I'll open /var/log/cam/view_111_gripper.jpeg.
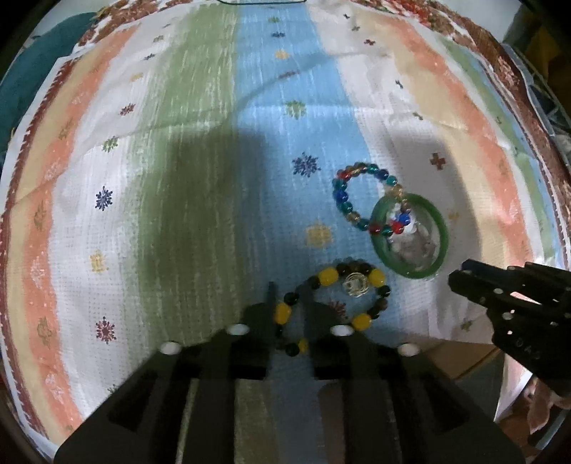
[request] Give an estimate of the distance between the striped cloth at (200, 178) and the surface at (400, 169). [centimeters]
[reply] about 17.4 cm
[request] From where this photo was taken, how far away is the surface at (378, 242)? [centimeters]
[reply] about 16.1 cm
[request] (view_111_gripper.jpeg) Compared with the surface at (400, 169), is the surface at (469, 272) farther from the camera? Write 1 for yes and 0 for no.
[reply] 0
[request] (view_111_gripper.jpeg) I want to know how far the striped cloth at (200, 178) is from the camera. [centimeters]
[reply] about 16.0 cm
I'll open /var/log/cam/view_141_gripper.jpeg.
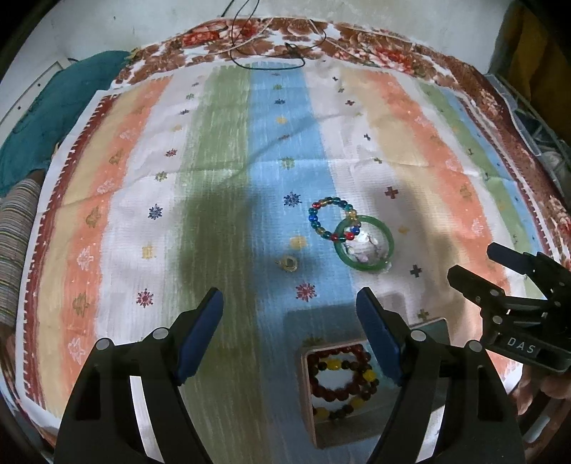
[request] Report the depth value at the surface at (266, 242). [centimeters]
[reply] about 25.2 cm
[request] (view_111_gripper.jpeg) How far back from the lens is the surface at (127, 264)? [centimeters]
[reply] about 13.7 cm
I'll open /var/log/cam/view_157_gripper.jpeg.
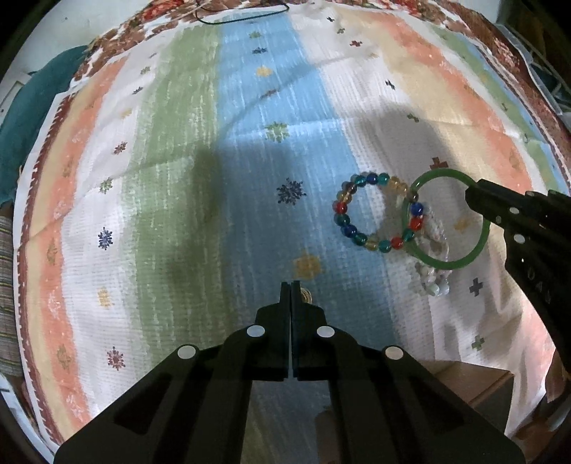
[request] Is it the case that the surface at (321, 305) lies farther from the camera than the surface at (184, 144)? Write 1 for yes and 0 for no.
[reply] 0
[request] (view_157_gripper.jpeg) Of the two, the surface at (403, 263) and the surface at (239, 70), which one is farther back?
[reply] the surface at (239, 70)
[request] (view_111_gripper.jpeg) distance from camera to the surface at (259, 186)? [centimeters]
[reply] about 16.4 cm
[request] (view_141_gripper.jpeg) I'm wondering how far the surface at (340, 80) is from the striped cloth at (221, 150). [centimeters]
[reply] about 35.0 cm
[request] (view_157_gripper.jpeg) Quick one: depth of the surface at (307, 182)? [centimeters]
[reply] about 16.8 cm
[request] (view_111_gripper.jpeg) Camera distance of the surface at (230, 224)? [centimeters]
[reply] about 15.5 cm
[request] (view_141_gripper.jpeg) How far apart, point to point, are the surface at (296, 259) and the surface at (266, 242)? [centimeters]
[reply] about 4.0 cm
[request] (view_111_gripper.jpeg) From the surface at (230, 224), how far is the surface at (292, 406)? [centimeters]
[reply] about 14.4 cm
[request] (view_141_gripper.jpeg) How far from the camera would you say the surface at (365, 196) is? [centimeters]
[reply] about 28.4 cm
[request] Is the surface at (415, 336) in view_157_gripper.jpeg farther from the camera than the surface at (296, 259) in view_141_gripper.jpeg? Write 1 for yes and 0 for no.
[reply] 0
